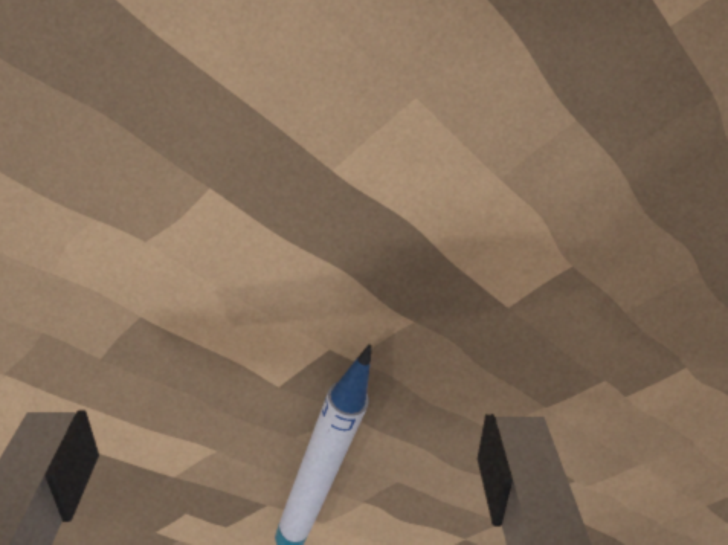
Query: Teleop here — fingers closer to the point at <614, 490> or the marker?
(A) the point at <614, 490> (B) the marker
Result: B
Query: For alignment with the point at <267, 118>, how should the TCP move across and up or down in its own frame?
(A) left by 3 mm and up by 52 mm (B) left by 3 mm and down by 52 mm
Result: A
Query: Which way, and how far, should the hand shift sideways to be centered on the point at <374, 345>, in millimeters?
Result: right by 19 mm
